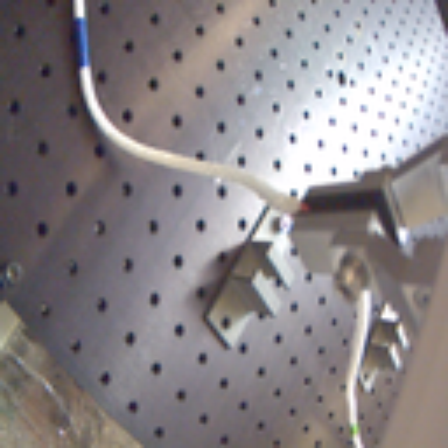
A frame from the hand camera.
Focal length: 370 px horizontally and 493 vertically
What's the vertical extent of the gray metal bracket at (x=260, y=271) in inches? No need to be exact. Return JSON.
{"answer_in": 1}
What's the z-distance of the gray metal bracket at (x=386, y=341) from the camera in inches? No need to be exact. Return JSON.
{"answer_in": 14}
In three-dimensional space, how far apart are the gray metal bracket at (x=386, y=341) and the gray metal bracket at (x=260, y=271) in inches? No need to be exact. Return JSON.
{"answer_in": 7}
